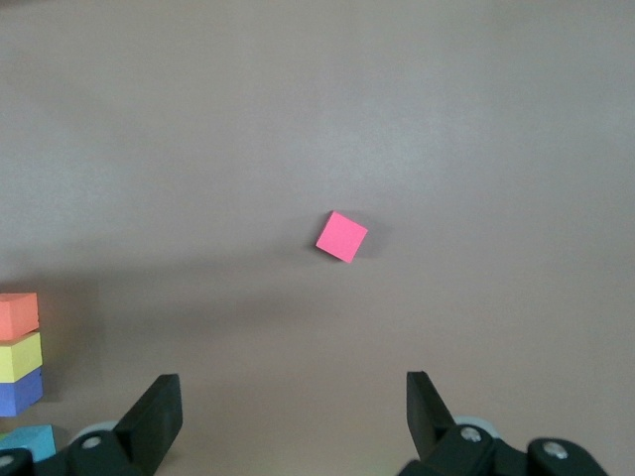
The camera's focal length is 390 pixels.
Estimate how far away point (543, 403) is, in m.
0.682
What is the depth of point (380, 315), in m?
0.663
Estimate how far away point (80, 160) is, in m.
0.629
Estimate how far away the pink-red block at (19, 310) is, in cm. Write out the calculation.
Real span ≈ 6.9 cm
Endpoints: (19, 294), (19, 336)
Apparent span = 336 − 294 = 42 px
Depth = focal length × real span ÷ apparent span = 390 × 6.9 ÷ 42 = 64.1 cm
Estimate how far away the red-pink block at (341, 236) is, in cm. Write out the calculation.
Real span ≈ 5.9 cm
Endpoints: (332, 255), (350, 220)
Apparent span = √((350 − 332)² + (255 − 220)²) = 39 px
Depth = focal length × real span ÷ apparent span = 390 × 5.9 ÷ 39 = 59.0 cm
